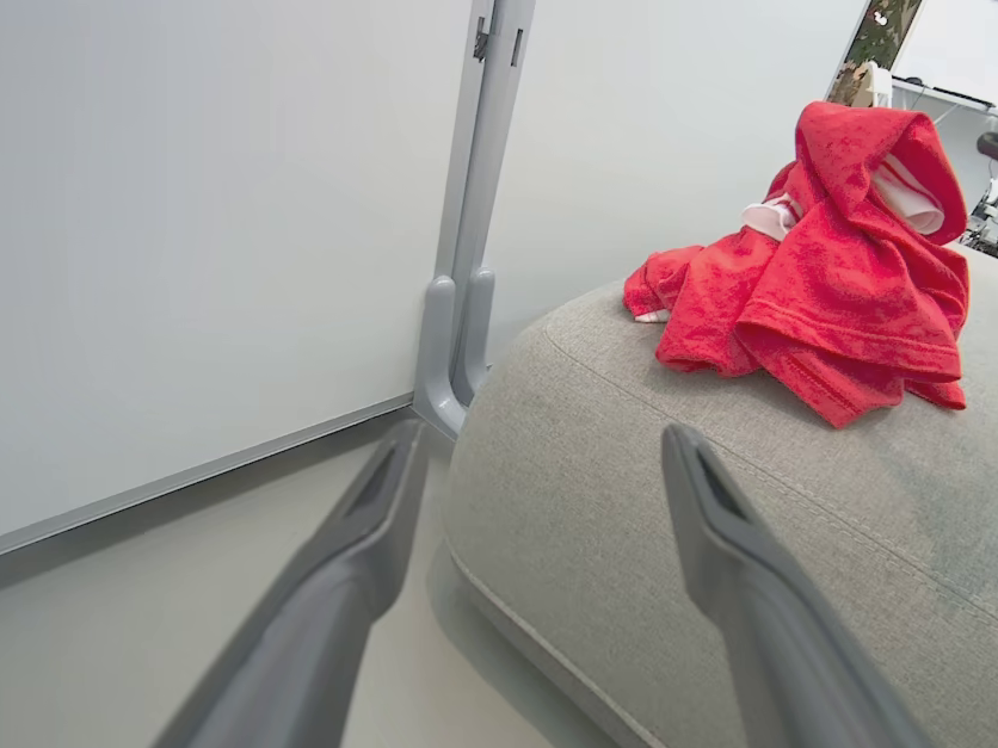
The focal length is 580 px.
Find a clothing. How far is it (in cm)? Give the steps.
Pixel: (820, 300)
Edges: (649, 258), (965, 269)
Size in the image = √((965 - 649)² + (269 - 258)²) = 316 px
True size ≈ 20.0 cm
Distance from the camera = focal length × true size / size in the image = 580 × 20.0 / 316 = 36.7 cm
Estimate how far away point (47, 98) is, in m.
0.343
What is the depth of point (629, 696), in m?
0.406
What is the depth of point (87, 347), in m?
0.437
